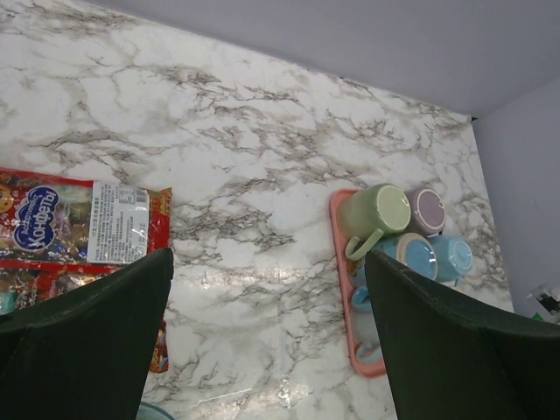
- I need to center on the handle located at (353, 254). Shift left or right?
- right
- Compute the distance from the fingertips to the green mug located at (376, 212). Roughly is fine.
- 15 in
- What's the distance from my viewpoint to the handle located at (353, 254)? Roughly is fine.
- 21 in
